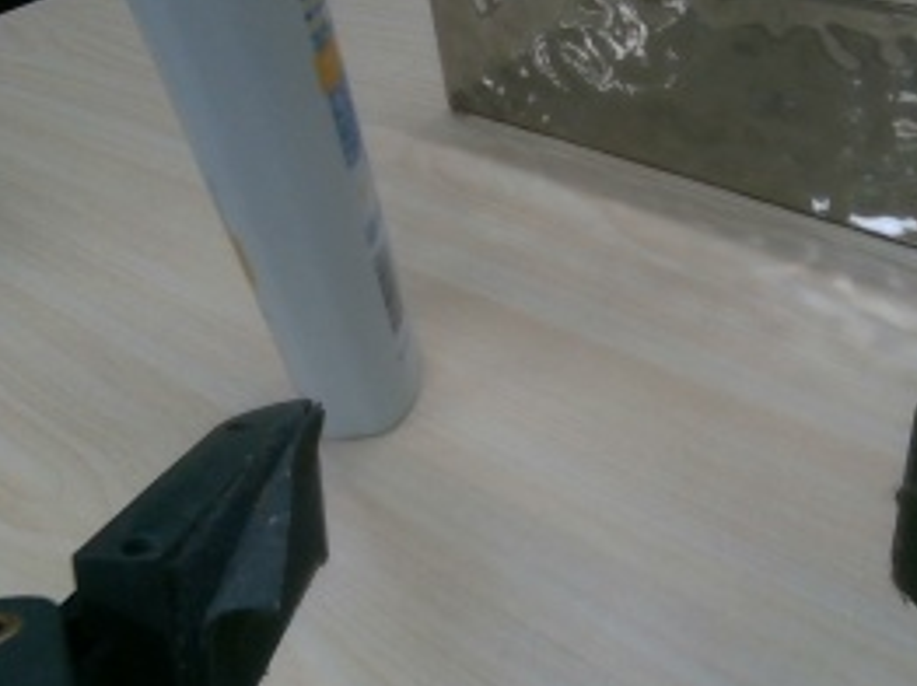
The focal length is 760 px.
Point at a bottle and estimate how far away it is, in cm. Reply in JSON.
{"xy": [288, 180], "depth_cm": 16.1}
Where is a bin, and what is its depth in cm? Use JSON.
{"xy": [831, 110], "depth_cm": 23.8}
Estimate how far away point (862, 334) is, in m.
0.233
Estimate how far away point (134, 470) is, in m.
0.215
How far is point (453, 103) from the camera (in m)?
0.341
